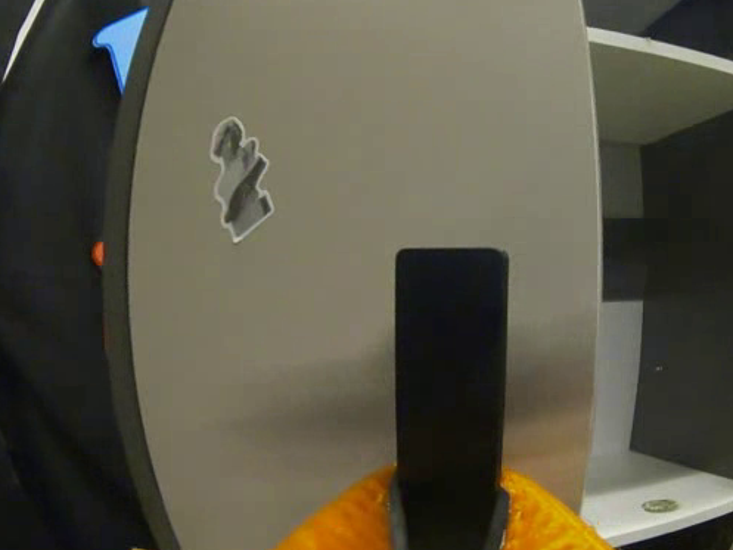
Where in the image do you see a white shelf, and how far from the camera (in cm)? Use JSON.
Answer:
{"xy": [668, 84], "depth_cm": 31.3}

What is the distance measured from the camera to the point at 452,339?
111 mm

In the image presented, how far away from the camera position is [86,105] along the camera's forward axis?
2.217 ft

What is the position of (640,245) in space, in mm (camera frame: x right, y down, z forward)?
(347, -42, 526)

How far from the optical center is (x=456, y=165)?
0.162m

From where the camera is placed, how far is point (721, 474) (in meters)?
0.334

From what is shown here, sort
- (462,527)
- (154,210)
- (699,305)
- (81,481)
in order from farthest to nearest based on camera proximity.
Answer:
(81,481)
(699,305)
(154,210)
(462,527)

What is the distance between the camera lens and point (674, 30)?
0.386 metres

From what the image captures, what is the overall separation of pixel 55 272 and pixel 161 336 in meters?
0.592

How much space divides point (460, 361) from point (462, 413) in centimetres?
1.5

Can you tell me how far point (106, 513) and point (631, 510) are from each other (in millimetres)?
841

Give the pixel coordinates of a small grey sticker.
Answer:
[242,176]

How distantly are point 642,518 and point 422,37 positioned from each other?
0.422 meters

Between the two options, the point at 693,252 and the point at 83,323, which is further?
the point at 83,323

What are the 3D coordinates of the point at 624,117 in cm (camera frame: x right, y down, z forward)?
(26.5, -19.1, 41.6)

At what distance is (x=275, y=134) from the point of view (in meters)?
0.184

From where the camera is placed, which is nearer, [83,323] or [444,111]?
[444,111]

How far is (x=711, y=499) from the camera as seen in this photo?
0.966 ft

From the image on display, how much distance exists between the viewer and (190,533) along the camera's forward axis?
9.54 inches
